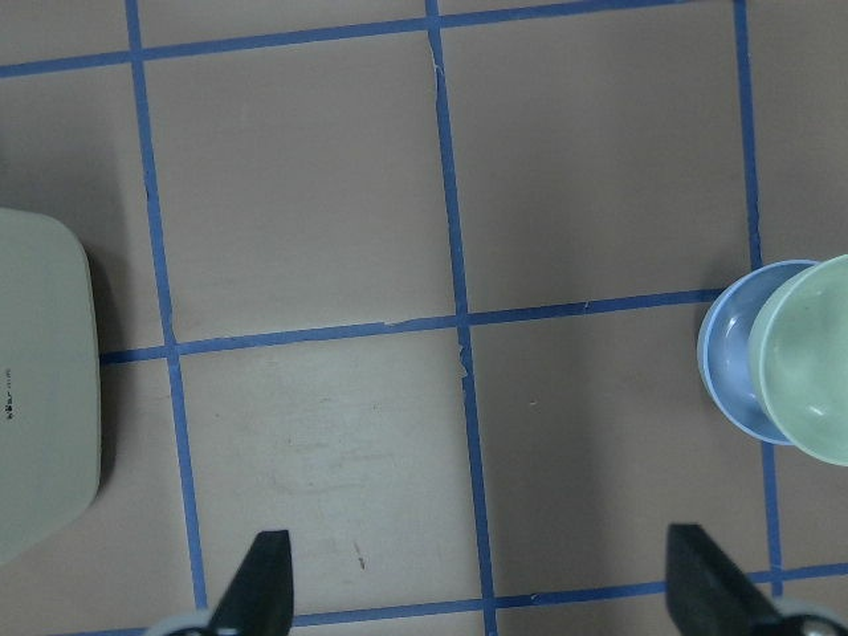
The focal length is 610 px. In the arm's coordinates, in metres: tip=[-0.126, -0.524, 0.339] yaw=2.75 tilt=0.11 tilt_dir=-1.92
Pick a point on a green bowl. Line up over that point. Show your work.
Green bowl: pixel (799, 331)
Going straight down, the gripper lands at: (448, 387)
Error right in the picture ≈ 0.263 m
Error up in the picture ≈ 0.042 m
Picture right, in the arm's axes = (cos(yaw), sin(yaw)) = (cos(2.75), sin(2.75)) = (-0.924, 0.382)
Picture up, in the arm's axes = (-sin(yaw), cos(yaw)) = (-0.382, -0.924)
Move = error right · picture right + error up · picture up = 0.263 · (-0.924, 0.382) + 0.042 · (-0.382, -0.924) = (-0.259, 0.062) m
New position = tip + move = (-0.126, -0.524) + (-0.259, 0.062) = (-0.385, -0.462) m
Length of the move = √((-0.259)² + 0.062²) = 0.266 m
Lined up to begin with (within 0.02 m)? 0.266 ≥ 0.02, so no
